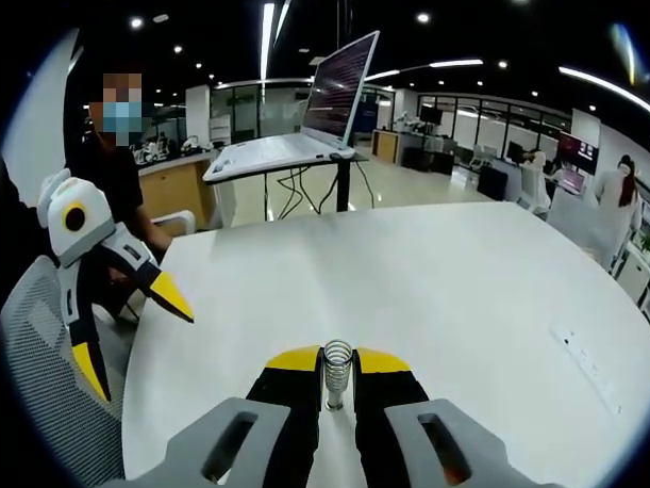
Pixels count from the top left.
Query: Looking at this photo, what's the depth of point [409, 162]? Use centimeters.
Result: The depth is 453.5cm.
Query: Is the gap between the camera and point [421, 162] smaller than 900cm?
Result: Yep.
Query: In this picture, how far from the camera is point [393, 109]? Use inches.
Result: Looks like 207.0in.
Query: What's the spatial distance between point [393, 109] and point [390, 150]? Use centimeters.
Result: About 178.0cm.
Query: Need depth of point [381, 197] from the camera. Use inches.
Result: Depth: 113.4in.
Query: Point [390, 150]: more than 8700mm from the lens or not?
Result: Nope.
